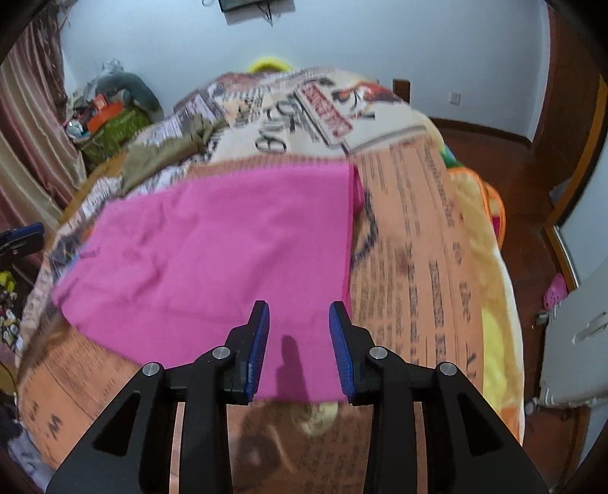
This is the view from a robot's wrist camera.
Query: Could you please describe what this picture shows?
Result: A two-fingered gripper with blue pads is held over a bright pink piece of cloth lying on a bed covered with a newspaper-style printed blanket, in a room with pale walls, a curtain and a dark reddish floor.
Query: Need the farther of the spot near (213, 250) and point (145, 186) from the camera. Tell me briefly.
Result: Point (145, 186) is the farther one.
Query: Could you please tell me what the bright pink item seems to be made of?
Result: It seems to be made of soft fabric.
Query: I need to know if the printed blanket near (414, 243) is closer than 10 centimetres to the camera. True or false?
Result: False.
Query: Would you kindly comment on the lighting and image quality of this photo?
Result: The room is evenly lit and the scene is easy to make out, though the image looks a little soft.
